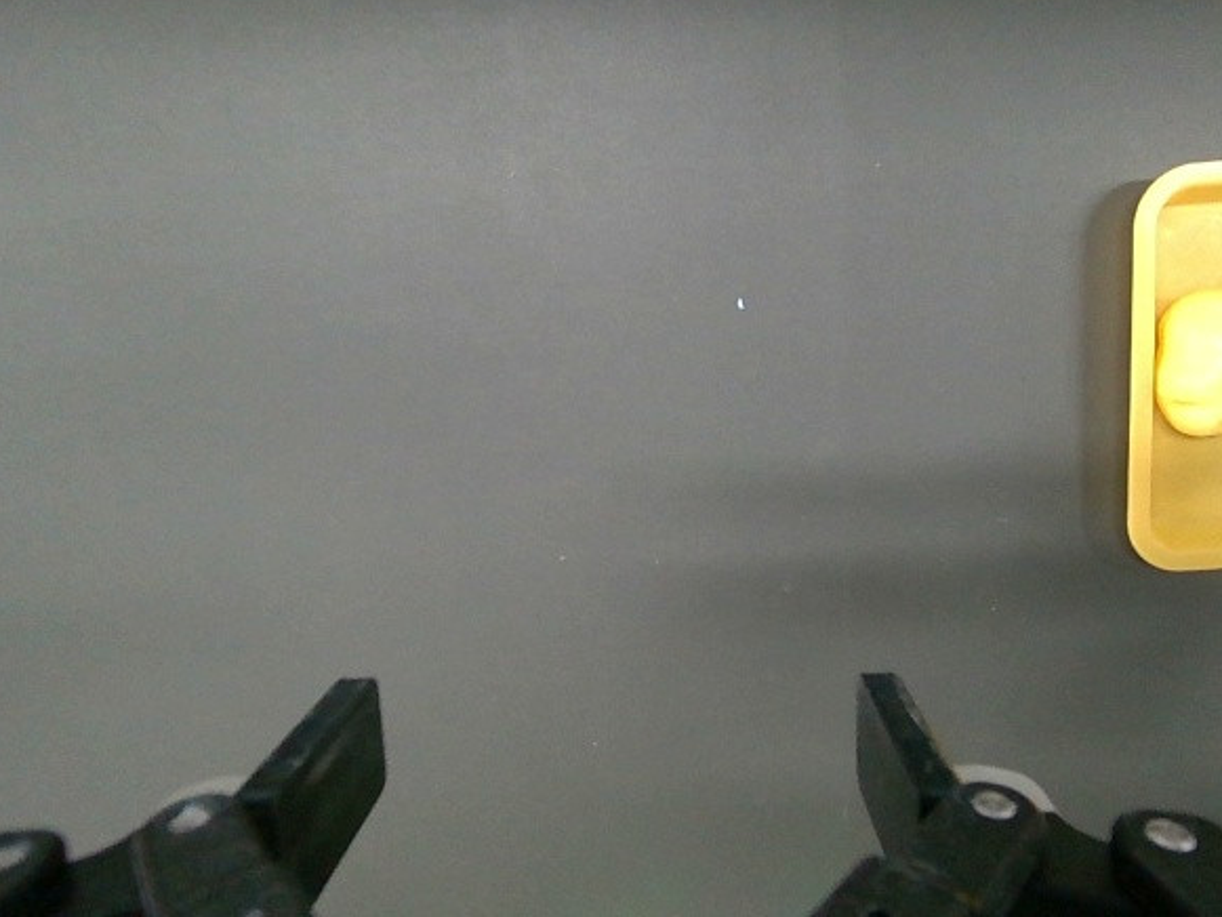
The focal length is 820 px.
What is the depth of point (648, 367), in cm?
55.1
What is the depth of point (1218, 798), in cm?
59.5
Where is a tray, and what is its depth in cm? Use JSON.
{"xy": [1141, 518], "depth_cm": 53.4}
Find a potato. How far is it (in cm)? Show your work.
Location: (1214, 360)
Edges: (1216, 289), (1216, 434)
Apparent size = 434 - 289 = 145 px
Physical size: about 9.1 cm
Distance from the camera = focal length * physical size / apparent size = 820 * 9.1 / 145 = 51.5 cm
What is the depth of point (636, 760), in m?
0.601
